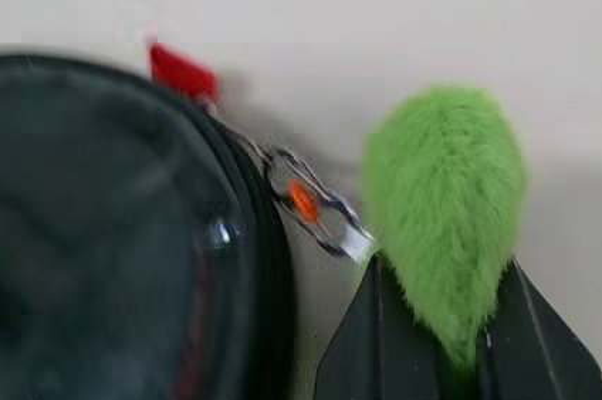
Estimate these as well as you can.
Prompt: Judging by the image, how wide do you think the fuzzy green ball charm at (442, 202) is (centimeters)? Answer in a sentence.
Response: That'd be about 2.2 centimetres.

